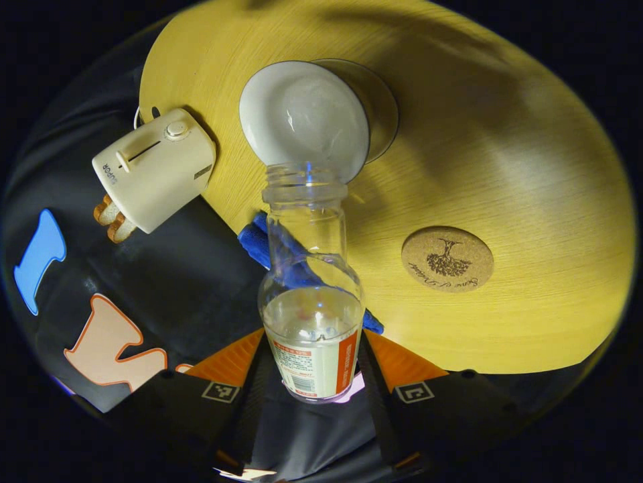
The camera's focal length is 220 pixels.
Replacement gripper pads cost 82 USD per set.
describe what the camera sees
A gripper with orange-sided jaws holds a clear labelled bottle, with a white bowl, a cork coaster, a toaster with bread in it and some flat colored shapes around it.

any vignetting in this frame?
Yes, dark at the corners

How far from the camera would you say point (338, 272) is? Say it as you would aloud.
ten centimetres

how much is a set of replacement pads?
A set costs 82 USD.

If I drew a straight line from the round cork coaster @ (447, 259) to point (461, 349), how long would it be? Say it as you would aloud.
twenty-eight centimetres

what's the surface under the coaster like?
It's a yellowish wood-grain tabletop with a curved edge.

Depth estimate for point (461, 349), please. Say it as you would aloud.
twenty-nine centimetres

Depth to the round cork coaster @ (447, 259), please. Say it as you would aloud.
eighteen centimetres

